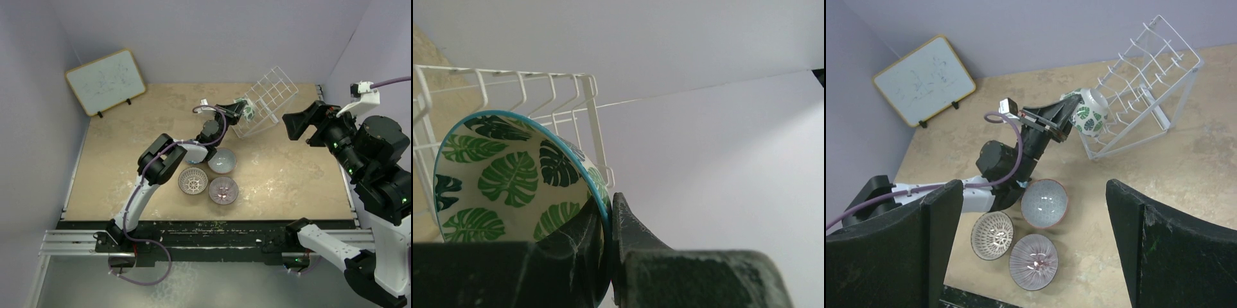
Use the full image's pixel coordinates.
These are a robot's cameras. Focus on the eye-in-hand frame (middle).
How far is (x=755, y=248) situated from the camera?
0.597 m

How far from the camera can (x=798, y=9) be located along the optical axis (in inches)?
19.05

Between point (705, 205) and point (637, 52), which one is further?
point (705, 205)

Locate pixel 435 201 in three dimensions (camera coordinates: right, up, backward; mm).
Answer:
(-121, -29, -160)

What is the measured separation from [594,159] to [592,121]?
286 millimetres

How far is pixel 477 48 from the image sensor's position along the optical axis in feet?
1.288

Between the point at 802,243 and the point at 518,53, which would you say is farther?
the point at 802,243

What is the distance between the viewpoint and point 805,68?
748 millimetres

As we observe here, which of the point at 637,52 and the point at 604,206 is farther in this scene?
the point at 637,52

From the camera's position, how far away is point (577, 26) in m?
0.405

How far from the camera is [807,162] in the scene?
0.678 m

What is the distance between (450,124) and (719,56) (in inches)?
21.82

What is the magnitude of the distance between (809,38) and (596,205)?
2.395 feet

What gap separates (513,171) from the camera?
17.3cm

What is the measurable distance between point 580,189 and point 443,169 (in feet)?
0.293

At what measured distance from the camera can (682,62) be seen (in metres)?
0.567

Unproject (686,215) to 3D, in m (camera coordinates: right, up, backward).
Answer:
(0.158, -0.145, -0.605)
